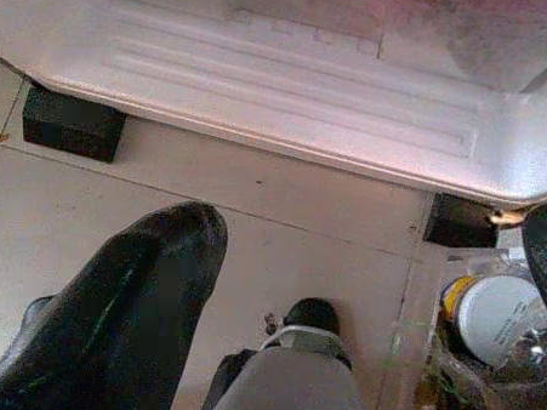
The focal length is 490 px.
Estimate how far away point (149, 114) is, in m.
0.58
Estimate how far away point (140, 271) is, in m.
0.07
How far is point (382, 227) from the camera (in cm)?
62.1
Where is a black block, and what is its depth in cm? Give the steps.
Position in the image: (62, 123)
Edges: (23, 110), (119, 139)
Span in the image = sqrt((119 - 23)^2 + (139 - 110)^2) = 100 px
Actual span: about 11.7 cm
Distance = focal length * actual span / span in the image = 490 * 11.7 / 100 = 57.3 cm
